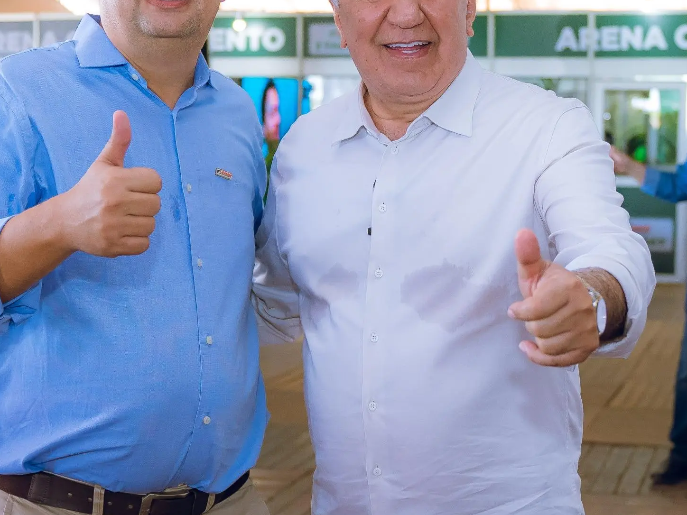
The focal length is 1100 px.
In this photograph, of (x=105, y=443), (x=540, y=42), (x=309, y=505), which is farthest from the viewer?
(x=540, y=42)

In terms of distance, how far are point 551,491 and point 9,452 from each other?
84 cm

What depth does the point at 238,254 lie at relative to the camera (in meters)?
1.86

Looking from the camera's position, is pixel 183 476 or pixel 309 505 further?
pixel 309 505

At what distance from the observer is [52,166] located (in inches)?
67.6

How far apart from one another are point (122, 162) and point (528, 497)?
0.78 meters

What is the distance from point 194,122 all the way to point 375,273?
17.3 inches

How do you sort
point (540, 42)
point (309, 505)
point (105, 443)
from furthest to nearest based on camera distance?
point (540, 42) > point (309, 505) > point (105, 443)

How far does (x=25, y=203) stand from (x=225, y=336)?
1.27 ft

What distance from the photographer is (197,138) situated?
1.88m

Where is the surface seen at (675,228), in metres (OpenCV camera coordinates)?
(4.11, -0.37, 14.00)

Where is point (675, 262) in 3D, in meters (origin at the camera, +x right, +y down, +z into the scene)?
(4.12, 0.06, 14.07)

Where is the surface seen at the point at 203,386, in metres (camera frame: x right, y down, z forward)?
(-0.22, 0.21, 1.76)

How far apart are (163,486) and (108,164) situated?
0.56 metres

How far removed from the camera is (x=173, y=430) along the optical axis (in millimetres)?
1743

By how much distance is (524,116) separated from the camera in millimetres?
1745

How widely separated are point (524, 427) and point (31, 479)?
0.77 meters

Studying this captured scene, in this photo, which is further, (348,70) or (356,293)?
(348,70)

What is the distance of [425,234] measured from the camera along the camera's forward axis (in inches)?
67.4

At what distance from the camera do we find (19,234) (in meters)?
1.52

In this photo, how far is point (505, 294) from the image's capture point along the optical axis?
170cm

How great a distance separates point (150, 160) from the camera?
70.6 inches

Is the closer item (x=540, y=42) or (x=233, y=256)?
(x=233, y=256)
